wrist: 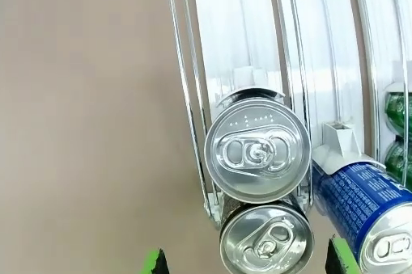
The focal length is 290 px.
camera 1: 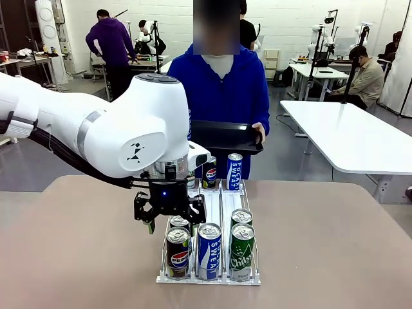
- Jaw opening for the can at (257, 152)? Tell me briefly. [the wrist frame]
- About 50 millimetres across.
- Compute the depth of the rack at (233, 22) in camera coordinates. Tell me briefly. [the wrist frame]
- Depth: 225 millimetres.
